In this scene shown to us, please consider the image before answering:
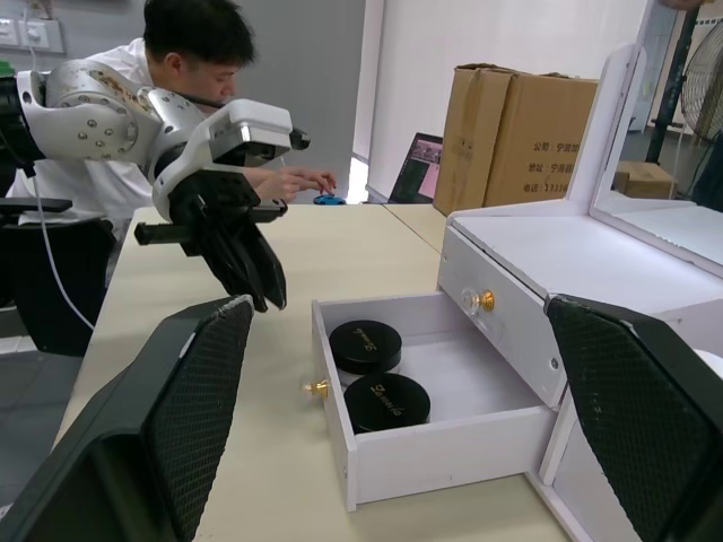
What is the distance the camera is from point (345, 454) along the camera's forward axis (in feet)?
0.742

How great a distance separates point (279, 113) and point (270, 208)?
0.260 feet

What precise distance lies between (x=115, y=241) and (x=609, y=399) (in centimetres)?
107.5

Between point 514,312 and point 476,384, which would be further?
point 476,384

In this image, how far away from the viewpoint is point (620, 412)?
0.075 meters

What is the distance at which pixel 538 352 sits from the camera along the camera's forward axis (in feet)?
0.802

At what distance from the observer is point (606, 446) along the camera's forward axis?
0.080m

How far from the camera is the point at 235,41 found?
863 mm

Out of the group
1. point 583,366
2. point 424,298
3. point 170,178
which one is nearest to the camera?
point 583,366

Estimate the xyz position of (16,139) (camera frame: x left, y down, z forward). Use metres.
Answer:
(0.237, -0.087, 0.299)

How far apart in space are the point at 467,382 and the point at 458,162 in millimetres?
452

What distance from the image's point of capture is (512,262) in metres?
0.272

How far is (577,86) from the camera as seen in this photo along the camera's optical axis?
0.592 meters

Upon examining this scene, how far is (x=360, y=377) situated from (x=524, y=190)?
0.464 meters

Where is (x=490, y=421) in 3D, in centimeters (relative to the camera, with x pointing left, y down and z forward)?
(-6.7, 8.2, 23.7)

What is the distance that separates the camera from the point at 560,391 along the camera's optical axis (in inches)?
9.09

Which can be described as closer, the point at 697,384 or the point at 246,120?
the point at 697,384

